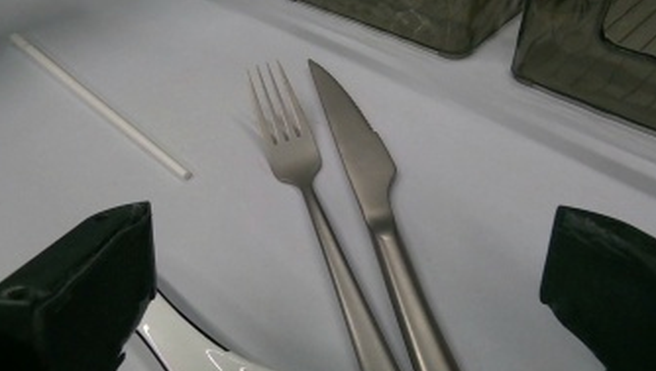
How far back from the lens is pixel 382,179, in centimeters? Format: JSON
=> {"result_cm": 18.0}
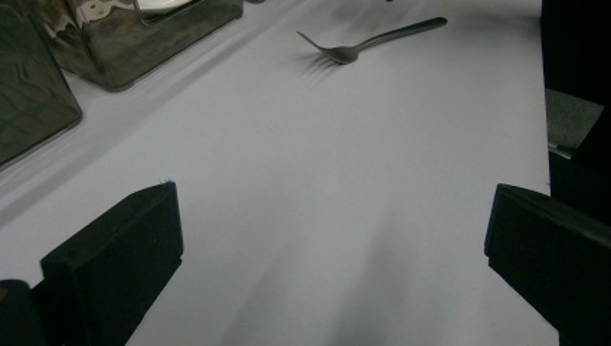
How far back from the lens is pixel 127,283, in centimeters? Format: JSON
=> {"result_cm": 6.5}
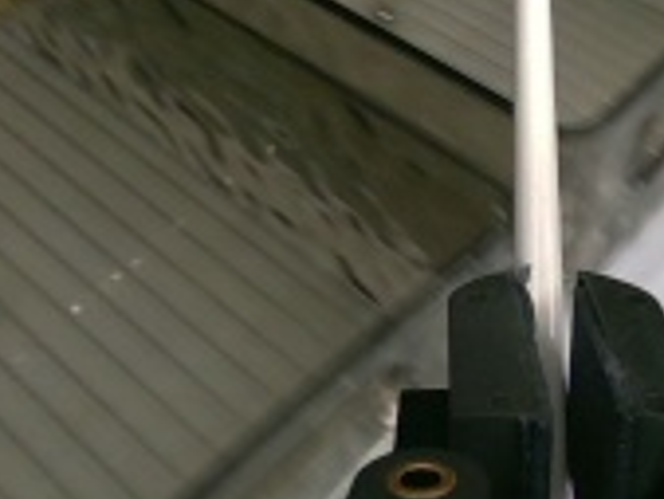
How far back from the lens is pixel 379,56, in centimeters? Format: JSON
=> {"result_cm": 20.3}
